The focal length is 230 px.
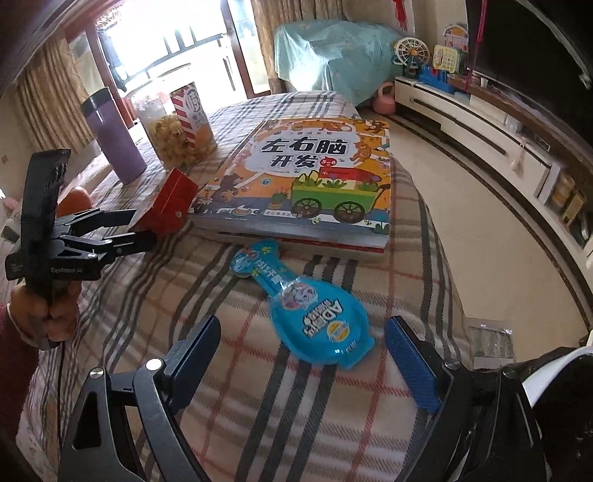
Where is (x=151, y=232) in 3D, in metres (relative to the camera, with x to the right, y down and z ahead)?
(-0.134, -0.020, 0.172)

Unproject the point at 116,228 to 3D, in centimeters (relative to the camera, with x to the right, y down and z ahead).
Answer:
(-26.1, -3.7, 24.4)

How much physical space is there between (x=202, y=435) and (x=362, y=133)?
281 millimetres

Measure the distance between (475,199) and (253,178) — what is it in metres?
1.054

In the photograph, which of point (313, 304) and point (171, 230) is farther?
point (171, 230)

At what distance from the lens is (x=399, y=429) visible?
3.05 inches

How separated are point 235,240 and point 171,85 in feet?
0.770

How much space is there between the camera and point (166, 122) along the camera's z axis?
22.8 centimetres

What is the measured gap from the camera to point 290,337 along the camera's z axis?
11.1cm

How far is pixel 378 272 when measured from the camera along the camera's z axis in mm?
137

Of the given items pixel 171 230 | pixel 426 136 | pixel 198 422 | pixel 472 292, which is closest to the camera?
pixel 198 422

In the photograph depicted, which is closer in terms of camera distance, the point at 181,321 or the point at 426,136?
the point at 181,321

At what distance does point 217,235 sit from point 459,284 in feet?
2.413

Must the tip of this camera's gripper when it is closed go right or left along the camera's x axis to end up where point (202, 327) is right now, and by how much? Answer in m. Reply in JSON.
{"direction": "left", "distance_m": 0.046}

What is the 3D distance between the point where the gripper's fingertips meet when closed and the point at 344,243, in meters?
0.053

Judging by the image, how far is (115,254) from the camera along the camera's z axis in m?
0.145

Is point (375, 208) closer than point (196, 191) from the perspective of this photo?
Yes

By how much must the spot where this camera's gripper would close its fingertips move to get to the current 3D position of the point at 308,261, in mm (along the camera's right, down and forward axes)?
(3, -32, 21)

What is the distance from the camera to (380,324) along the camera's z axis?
11.4 cm

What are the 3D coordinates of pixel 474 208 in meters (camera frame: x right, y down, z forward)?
(0.757, -0.203, 0.771)

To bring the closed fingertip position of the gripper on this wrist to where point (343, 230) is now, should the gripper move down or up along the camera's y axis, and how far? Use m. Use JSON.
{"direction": "up", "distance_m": 0.051}

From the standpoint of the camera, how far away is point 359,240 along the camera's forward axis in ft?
0.460

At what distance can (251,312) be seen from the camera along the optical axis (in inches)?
5.22

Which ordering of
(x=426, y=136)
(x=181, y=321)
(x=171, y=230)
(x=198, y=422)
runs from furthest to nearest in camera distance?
1. (x=426, y=136)
2. (x=171, y=230)
3. (x=181, y=321)
4. (x=198, y=422)

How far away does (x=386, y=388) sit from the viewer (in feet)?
0.304

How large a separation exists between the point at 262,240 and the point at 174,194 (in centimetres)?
8.5

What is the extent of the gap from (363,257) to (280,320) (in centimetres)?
6.7
